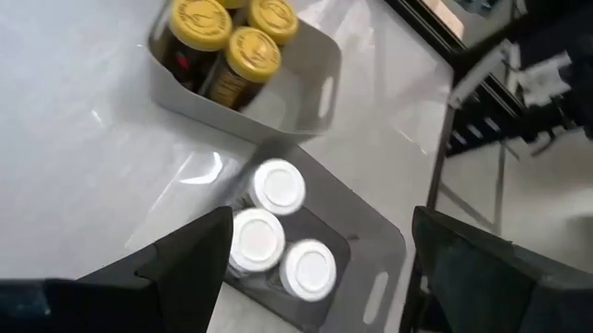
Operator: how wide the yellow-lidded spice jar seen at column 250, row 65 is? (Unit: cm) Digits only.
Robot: 4.1
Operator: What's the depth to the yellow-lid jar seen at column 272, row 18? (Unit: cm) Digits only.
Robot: 28.3
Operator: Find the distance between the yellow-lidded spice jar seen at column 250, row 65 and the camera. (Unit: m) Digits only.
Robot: 0.257
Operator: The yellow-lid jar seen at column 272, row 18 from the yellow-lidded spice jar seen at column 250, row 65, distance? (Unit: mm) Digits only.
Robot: 63
